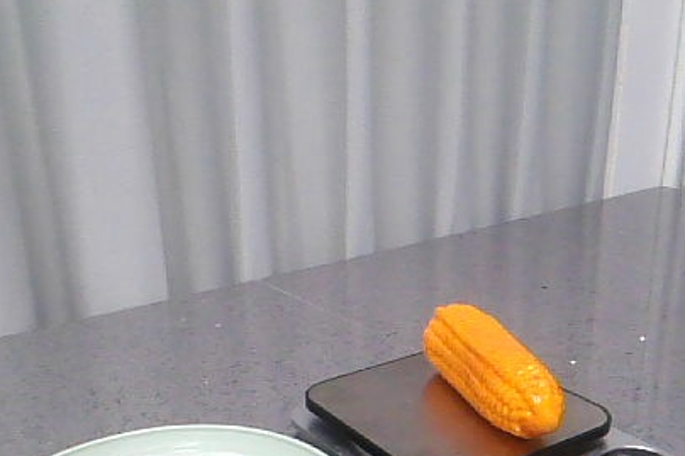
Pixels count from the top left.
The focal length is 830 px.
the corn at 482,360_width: 0.05 m
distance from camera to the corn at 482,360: 0.48 m
